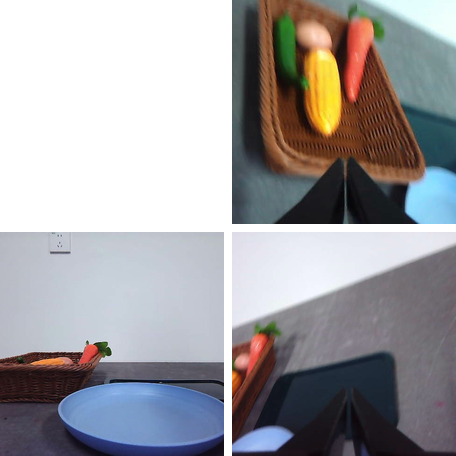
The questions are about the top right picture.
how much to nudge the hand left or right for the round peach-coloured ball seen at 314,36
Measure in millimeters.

That's 47 millimeters to the left.

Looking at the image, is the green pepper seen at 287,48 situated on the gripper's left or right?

left

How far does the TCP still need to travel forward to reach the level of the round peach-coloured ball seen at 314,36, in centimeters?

Approximately 32.0 centimeters.

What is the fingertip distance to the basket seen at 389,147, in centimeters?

roughly 25.3 centimeters

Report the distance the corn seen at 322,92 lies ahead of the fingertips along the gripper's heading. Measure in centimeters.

Looks like 20.6 centimeters.

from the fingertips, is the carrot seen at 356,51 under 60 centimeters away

yes

